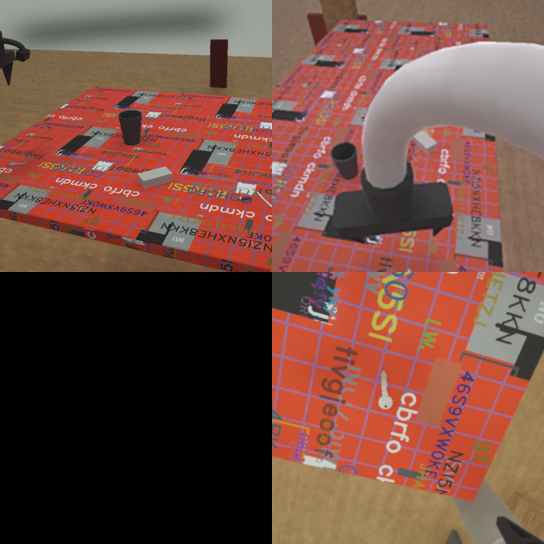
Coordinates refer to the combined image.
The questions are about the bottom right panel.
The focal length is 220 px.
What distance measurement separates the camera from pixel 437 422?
31.8cm

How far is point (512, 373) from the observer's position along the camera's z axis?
31.3cm

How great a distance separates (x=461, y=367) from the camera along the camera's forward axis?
0.300 m

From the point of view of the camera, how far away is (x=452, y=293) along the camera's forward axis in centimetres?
27.2

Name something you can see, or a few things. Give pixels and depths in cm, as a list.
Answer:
- key (385,396): 29.2 cm

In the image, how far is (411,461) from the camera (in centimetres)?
33.1
